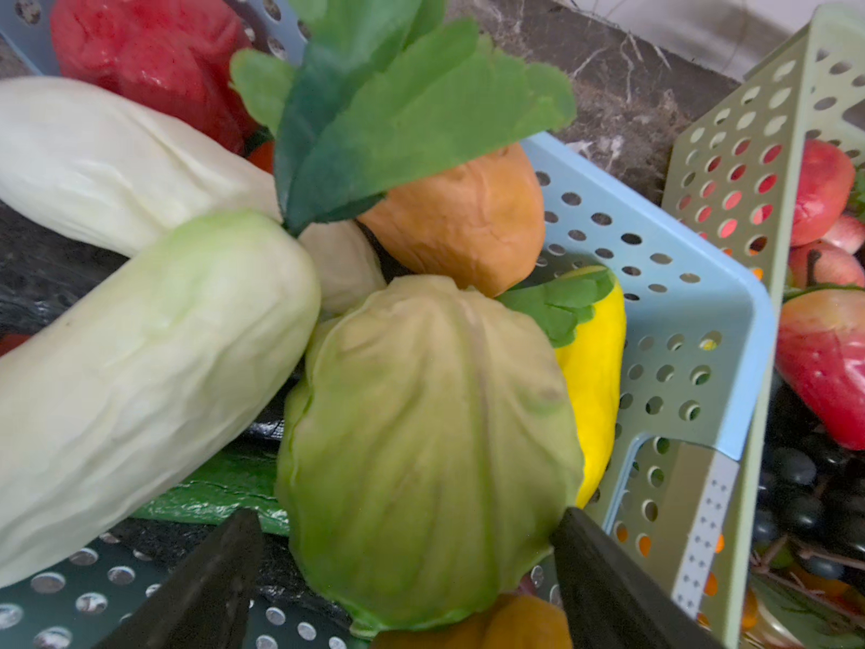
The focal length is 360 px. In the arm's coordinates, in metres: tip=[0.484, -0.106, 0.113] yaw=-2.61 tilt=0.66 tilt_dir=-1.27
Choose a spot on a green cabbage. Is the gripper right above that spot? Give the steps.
Green cabbage: at (425, 438)
Going straight down, the gripper lands at: (402, 535)
Offset right in the image ≈ 0.003 m
Offset up in the image ≈ 0.024 m
Image right, in the arm's axes = (cos(yaw), sin(yaw)) = (cos(-2.61), sin(-2.61)) = (-0.862, -0.507)
Image up, in the arm's axes = (-sin(yaw), cos(yaw)) = (0.507, -0.862)
Move = offset right × image right + offset up × image up = 0.003 × (-0.862, -0.507) + 0.024 × (0.507, -0.862) = (0.010, -0.022) m
Goal = tip + move = (0.484, -0.106) + (0.010, -0.022) = (0.494, -0.128) m
Distance to move = √(0.010² + (-0.022)²) = 0.024 m
Lined up (within 0.02 m)? 0.024 ≥ 0.02, so no
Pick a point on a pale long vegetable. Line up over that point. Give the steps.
Pale long vegetable: at (87, 393)
Going straight down, the gripper lands at: (402, 535)
Offset right in the image ≈ -0.070 m
Offset up in the image ≈ 0.034 m
Image right, in the arm's axes = (cos(yaw), sin(yaw)) = (cos(-2.61), sin(-2.61)) = (-0.862, -0.507)
Image up, in the arm's axes = (-sin(yaw), cos(yaw)) = (0.507, -0.862)
Move = offset right × image right + offset up × image up = -0.070 × (-0.862, -0.507) + 0.034 × (0.507, -0.862) = (0.078, 0.006) m
Goal = tip + move = (0.484, -0.106) + (0.078, 0.006) = (0.562, -0.100) m
Distance to move = √(0.078² + 0.006²) = 0.078 m
Lined up to begin with (within 0.02 m)? 0.078 ≥ 0.02, so no
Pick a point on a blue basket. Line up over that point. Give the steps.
Blue basket: at (678, 314)
Going straight down, the gripper lands at: (402, 535)
Offset right in the image ≈ 0.134 m
Offset up in the image ≈ 0.065 m
Image right, in the arm's axes = (cos(yaw), sin(yaw)) = (cos(-2.61), sin(-2.61)) = (-0.862, -0.507)
Image up, in the arm's axes = (-sin(yaw), cos(yaw)) = (0.507, -0.862)
Move = offset right × image right + offset up × image up = 0.134 × (-0.862, -0.507) + 0.065 × (0.507, -0.862) = (-0.083, -0.124) m
Goal = tip + move = (0.484, -0.106) + (-0.083, -0.124) = (0.401, -0.230) m
Distance to move = √((-0.083)² + (-0.124)²) = 0.149 m
Lined up to begin with (within 0.02 m)? 0.149 ≥ 0.02, so no
